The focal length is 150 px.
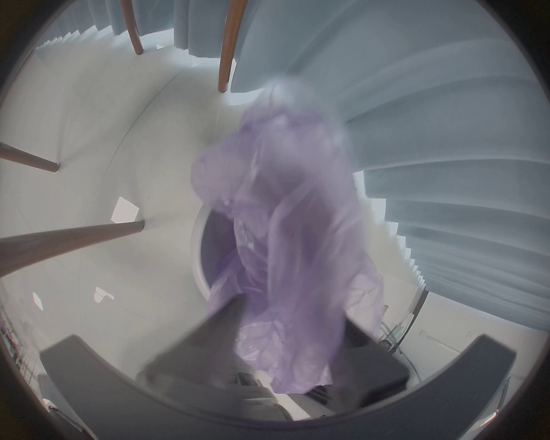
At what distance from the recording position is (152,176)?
0.287 meters

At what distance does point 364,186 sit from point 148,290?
2.577ft

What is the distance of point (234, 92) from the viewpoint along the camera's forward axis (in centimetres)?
30.0

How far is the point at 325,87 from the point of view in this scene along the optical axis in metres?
0.235

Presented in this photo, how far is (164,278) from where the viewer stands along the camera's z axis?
1.051ft

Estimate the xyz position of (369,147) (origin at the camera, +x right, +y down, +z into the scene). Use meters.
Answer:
(0.251, -0.194, 0.330)

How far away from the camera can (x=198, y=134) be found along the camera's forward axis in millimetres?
315

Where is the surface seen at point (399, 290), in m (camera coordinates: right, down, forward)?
(1.031, 0.582, 0.930)

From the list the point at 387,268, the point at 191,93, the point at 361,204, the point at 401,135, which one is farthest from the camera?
the point at 387,268

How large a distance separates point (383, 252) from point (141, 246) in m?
1.012

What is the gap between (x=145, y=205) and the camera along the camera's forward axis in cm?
28.7

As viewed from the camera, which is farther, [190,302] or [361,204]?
[361,204]

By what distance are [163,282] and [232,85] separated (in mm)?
528

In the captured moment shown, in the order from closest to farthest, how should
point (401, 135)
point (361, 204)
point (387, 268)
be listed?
point (401, 135)
point (361, 204)
point (387, 268)

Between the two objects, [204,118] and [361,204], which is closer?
[204,118]

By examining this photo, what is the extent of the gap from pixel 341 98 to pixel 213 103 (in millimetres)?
314

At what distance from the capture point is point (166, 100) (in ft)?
0.862

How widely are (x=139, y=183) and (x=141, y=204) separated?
0.051 metres

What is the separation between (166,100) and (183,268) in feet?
1.460

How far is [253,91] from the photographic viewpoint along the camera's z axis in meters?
0.332

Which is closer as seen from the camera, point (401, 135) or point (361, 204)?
point (401, 135)

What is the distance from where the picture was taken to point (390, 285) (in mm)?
811

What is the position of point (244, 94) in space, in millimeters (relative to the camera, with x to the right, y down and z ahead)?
(-86, -351, 334)
